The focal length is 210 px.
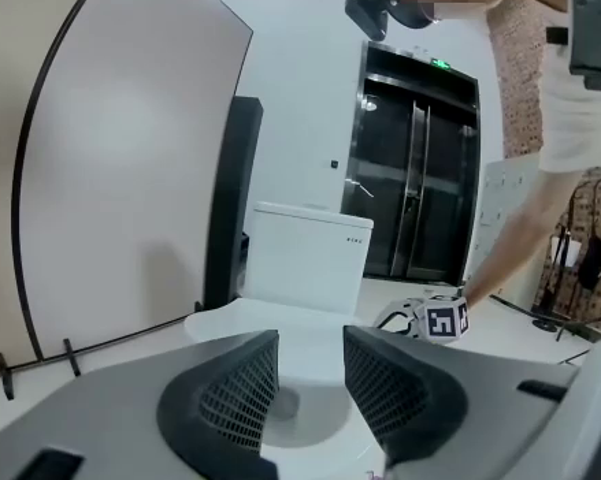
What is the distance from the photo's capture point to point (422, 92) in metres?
2.12

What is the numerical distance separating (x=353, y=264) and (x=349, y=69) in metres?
2.83

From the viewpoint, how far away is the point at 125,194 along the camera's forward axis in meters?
0.69

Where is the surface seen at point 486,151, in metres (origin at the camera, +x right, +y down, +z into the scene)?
(2.669, -1.262, 2.181)

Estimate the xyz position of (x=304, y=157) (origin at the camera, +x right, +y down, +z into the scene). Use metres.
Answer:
(0.044, -0.989, 2.378)

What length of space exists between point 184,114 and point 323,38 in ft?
8.69

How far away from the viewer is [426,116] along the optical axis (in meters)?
2.32

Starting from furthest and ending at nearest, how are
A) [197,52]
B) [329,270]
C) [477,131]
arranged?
[477,131] → [197,52] → [329,270]

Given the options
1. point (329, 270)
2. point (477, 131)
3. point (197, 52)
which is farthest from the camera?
point (477, 131)

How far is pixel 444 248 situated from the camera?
259.0cm

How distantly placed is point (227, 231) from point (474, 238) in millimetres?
3066

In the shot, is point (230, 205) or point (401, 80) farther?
point (401, 80)

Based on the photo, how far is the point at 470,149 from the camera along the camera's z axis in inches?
90.19

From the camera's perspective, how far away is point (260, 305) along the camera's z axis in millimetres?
564

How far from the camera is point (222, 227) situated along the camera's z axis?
110.7 centimetres

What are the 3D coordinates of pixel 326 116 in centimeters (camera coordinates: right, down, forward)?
(30.9, -151.7, 229.1)

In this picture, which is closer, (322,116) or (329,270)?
(329,270)

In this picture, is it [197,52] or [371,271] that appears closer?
[197,52]

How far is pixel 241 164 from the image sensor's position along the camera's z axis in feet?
3.48

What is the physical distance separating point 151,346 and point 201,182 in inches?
33.37

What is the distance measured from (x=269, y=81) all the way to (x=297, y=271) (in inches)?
106.73

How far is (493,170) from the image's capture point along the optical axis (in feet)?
6.70

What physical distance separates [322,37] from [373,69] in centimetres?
83.2
